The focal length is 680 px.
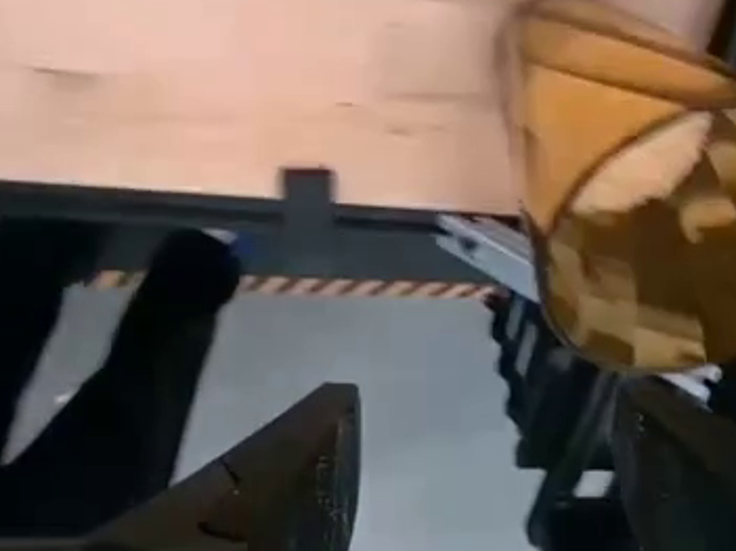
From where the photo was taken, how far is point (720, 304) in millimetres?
196

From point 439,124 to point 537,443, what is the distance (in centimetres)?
25.8

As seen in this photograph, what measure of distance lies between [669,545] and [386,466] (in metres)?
1.738

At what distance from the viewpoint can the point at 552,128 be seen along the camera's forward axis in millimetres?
206

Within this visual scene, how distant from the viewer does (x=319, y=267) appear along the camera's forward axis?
0.361m

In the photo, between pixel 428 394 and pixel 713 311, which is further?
pixel 428 394

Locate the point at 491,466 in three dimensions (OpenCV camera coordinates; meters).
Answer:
(0.331, 0.507, 1.779)

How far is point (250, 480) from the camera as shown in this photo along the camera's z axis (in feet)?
0.235

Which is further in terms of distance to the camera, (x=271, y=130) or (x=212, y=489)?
(x=271, y=130)

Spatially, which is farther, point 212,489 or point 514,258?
point 514,258

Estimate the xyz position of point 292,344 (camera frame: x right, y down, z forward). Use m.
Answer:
(-0.162, 0.153, 1.521)

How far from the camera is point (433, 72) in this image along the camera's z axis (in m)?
0.304

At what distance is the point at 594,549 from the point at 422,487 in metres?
1.401

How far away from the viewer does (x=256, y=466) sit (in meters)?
0.075

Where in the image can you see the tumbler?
(676, 185)

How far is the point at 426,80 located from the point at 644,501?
0.802 feet

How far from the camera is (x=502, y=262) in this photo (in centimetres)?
34.3

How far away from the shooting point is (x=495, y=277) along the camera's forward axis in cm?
34.6
